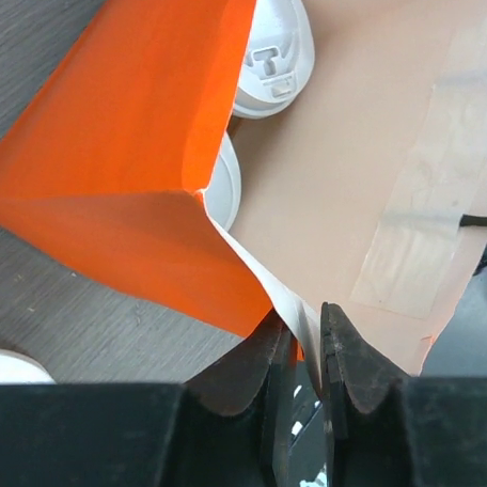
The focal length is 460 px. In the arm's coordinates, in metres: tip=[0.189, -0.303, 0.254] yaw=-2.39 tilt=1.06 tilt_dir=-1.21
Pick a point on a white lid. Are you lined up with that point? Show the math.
White lid: at (278, 62)
Spot straight below the gripper: (134, 292)
Gap right in the image: about 0.051 m
Gap up in the image: about 0.140 m
Image right, in the arm's axes = (cos(yaw), sin(yaw)) = (cos(-2.39), sin(-2.39)) = (-0.731, -0.683)
Image up, in the arm's axes = (-sin(yaw), cos(yaw)) = (0.683, -0.731)
Move = gap right * image right + gap up * image up = 0.051 * (-0.731, -0.683) + 0.140 * (0.683, -0.731) = (0.058, -0.137) m
Goal = tip + move = (0.189, -0.303) + (0.058, -0.137) = (0.247, -0.440) m
Distance to move = sqrt(0.058^2 + (-0.137)^2) = 0.149 m
Lined up (within 0.02 m)? 0.149 >= 0.02, so no
